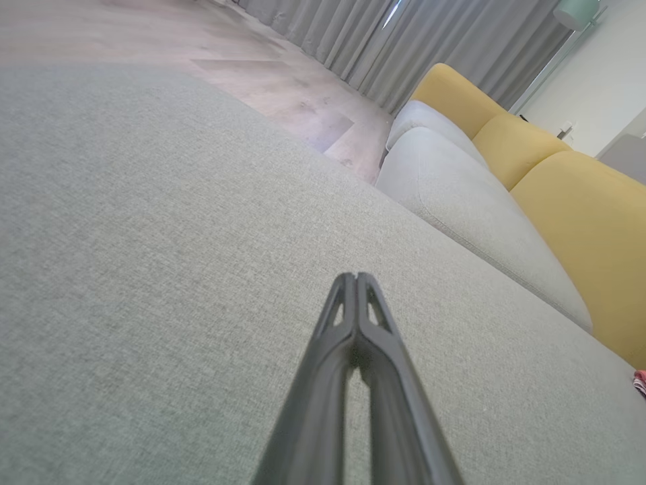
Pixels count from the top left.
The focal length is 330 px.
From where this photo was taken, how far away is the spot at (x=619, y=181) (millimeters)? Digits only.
992
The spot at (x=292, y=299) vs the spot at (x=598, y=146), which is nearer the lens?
spot at (x=292, y=299)
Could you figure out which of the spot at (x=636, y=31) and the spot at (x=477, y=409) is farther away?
spot at (x=636, y=31)
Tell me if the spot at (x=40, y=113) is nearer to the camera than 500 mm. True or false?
true
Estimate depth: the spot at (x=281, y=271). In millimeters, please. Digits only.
226
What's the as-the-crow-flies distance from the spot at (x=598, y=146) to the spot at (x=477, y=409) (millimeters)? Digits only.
2024
